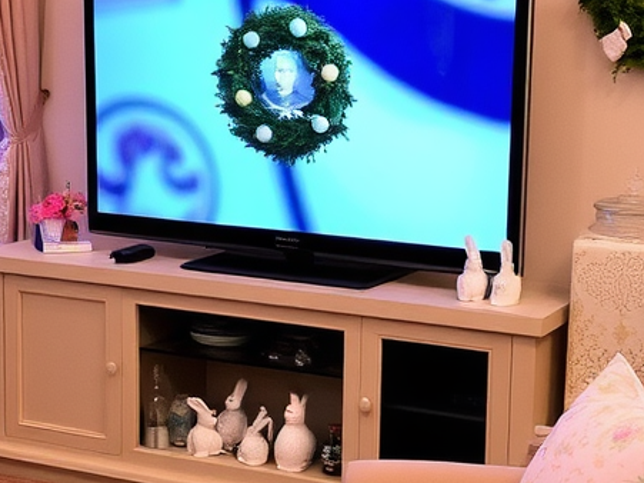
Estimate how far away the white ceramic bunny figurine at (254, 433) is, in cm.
491.4
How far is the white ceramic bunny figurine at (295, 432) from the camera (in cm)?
488.3
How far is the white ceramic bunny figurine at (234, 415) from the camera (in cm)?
503.9
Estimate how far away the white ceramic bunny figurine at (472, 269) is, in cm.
456.2
